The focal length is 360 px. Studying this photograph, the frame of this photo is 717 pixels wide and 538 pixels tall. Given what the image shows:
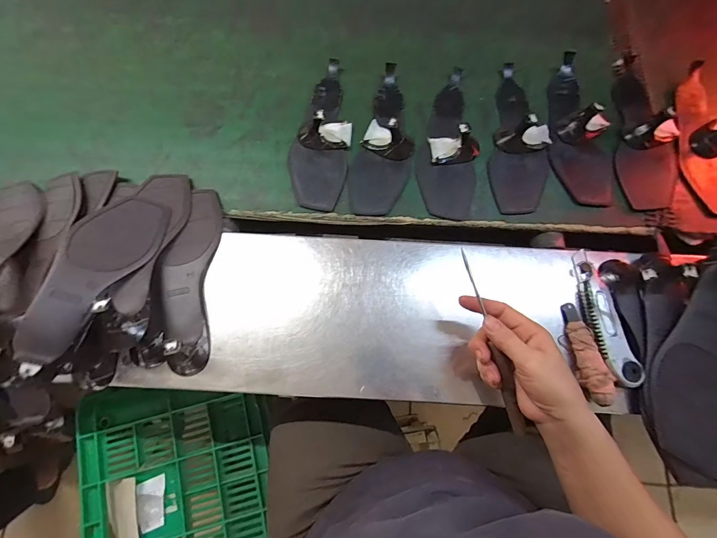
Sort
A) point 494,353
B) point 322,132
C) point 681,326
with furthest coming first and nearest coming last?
1. point 322,132
2. point 681,326
3. point 494,353

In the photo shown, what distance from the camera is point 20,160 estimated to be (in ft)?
1.713

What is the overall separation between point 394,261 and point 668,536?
36.5cm

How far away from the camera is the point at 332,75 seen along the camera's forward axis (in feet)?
1.820

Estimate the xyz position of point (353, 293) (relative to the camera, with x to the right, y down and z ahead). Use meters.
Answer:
(-0.007, 0.031, 0.447)

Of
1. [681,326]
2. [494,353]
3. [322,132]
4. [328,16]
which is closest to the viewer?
[494,353]

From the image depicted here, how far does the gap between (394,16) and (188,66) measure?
1.173 ft

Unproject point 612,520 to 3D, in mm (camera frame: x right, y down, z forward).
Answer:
(228, 225, 319)

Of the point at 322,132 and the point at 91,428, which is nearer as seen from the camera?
the point at 322,132

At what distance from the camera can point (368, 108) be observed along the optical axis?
0.542 meters

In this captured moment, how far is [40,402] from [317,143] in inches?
18.75

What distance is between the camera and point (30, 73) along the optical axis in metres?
0.564

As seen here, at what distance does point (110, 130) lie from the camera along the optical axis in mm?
541

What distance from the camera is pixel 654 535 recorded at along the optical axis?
31.4 centimetres

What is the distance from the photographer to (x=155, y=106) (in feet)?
1.816

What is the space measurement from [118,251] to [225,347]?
0.164 metres

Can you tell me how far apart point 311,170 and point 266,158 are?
0.232 feet

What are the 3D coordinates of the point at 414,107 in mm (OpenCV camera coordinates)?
(87, -251, 554)

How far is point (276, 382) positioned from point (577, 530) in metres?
0.307

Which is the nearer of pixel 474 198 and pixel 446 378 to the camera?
pixel 446 378

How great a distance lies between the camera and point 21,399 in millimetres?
415

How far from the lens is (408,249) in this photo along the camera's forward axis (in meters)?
0.463
